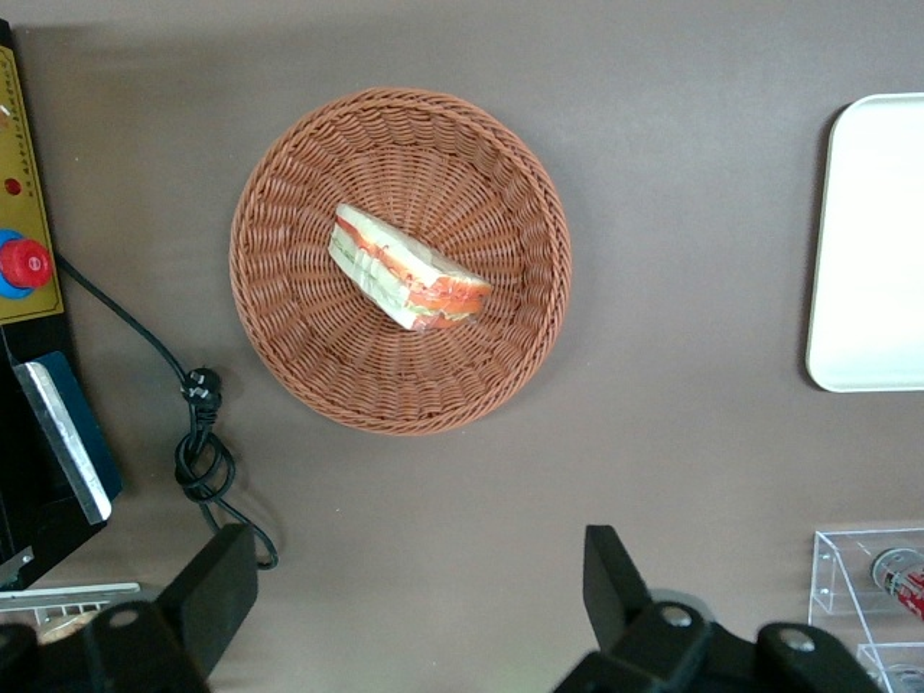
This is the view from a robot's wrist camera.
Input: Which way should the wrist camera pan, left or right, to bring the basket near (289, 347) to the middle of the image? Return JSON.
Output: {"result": "left"}
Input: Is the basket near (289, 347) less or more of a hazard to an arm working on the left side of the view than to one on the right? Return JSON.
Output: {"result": "more"}
